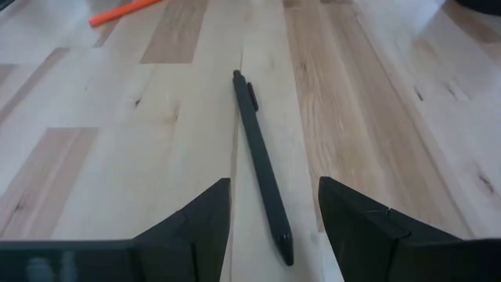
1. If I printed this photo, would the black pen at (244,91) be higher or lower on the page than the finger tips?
In the photo, the black pen at (244,91) appears higher than the finger tips.
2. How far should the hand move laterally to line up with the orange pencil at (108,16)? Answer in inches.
6.5 inches left or so.
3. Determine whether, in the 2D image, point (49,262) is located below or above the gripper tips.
Point (49,262) appears below the gripper tips in the 2D image.
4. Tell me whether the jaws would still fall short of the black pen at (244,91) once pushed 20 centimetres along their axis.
no
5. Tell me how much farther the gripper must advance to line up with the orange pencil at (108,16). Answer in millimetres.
Around 204 millimetres forward.
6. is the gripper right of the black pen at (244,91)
yes
